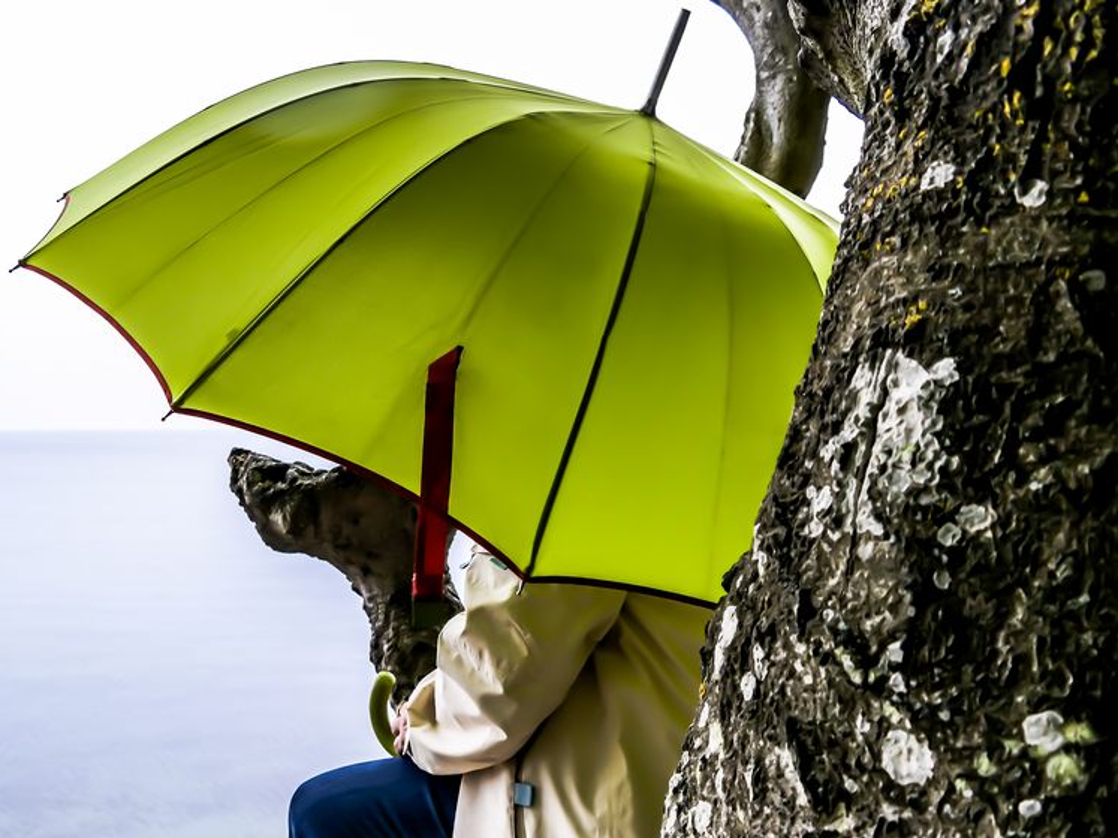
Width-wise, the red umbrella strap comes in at 0.03 meters.
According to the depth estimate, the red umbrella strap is 2.01 meters from the camera.
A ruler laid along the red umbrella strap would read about 0.28 meters.
